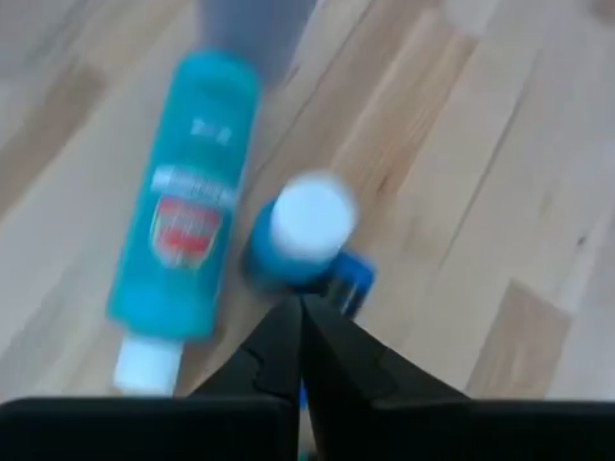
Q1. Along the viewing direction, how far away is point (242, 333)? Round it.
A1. 0.22 m

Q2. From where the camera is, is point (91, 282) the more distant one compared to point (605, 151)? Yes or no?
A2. no

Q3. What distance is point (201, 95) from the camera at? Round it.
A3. 0.19 m

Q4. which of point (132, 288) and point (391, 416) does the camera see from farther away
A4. point (132, 288)

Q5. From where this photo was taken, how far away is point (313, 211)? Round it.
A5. 0.14 m

